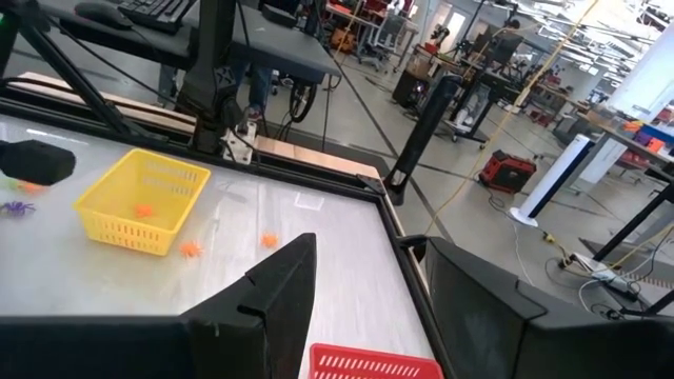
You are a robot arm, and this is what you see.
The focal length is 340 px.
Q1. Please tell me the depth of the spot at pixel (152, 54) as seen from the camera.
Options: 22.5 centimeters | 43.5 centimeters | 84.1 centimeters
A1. 84.1 centimeters

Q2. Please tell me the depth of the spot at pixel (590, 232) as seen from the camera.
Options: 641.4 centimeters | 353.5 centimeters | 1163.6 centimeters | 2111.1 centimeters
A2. 353.5 centimeters

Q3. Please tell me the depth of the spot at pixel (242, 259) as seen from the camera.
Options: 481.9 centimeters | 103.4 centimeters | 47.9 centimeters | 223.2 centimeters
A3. 47.9 centimeters

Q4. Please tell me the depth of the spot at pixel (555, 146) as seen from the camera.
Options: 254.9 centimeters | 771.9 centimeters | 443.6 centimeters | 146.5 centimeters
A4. 443.6 centimeters

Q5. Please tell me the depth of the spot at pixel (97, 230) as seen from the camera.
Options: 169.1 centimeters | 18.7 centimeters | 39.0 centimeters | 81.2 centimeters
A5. 39.0 centimeters

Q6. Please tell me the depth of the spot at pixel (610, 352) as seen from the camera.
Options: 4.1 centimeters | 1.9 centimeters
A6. 4.1 centimeters

